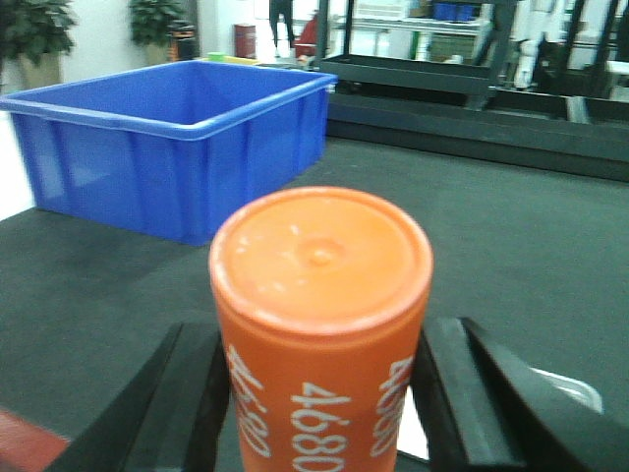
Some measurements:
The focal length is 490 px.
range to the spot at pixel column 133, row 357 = 47.7 cm
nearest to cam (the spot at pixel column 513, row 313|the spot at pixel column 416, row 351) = The spot at pixel column 416, row 351
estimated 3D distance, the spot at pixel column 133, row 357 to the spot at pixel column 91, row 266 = 19.4 cm
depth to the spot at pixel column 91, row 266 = 62.2 cm
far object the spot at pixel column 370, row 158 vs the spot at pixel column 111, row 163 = The spot at pixel column 370, row 158
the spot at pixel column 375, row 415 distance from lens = 9.7 cm
